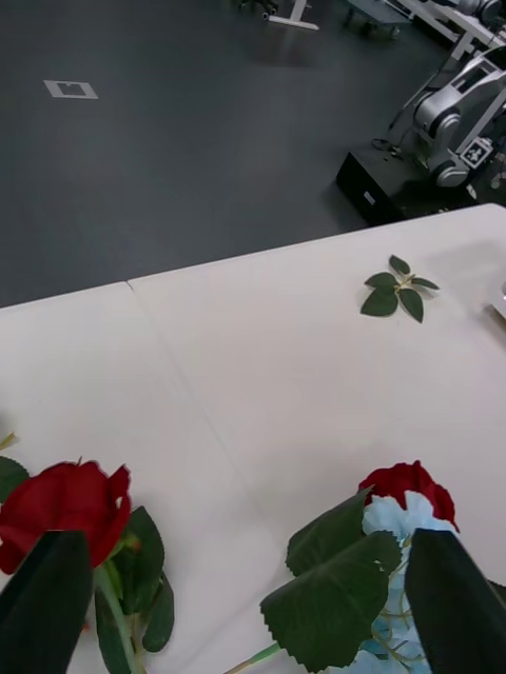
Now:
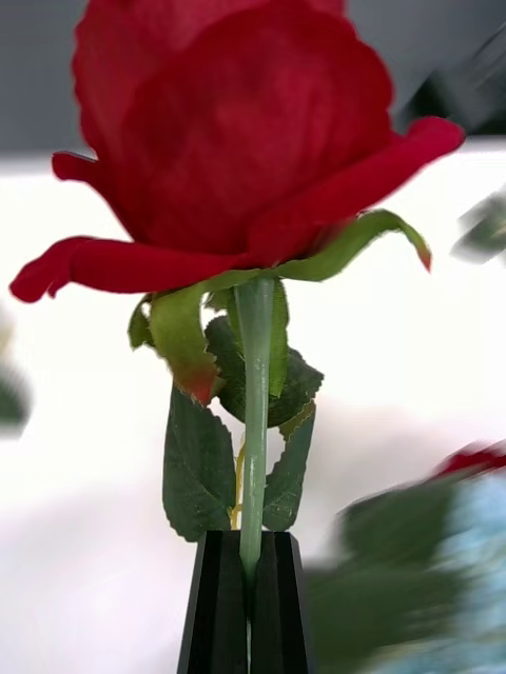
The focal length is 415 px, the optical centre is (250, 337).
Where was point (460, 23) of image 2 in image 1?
[361, 118]
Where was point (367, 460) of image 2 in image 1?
[292, 500]
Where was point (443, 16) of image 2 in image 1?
[346, 114]
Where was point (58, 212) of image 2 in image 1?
[37, 348]
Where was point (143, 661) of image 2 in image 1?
out of view
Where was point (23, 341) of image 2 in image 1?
[20, 449]
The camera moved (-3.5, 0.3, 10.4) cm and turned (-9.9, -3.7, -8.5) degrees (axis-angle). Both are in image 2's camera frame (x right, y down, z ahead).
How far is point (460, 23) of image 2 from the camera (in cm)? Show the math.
Match in image 1: (361, 118)
Lens distortion: too large to triangulate
Depth by eye ≈ 247.7 cm
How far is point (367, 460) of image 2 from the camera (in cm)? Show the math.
Match in image 1: (292, 500)
Lens distortion: small
Without the rotation = (292, 500) rotated by (9.9, 3.7, 8.5) degrees = (298, 429)
Parallax in x = 298 - 367 = -69 px
Pixels from centre = 298 - 250 = 48 px
Depth = (focal length * move right - pixels from centre * move ahead) / parallax = (415 * (-3.5) - 48 * 10.4) / (-69) = (-1452.5 - 499.2) / (-69) = -1951.7 / (-69) = 28.3 cm
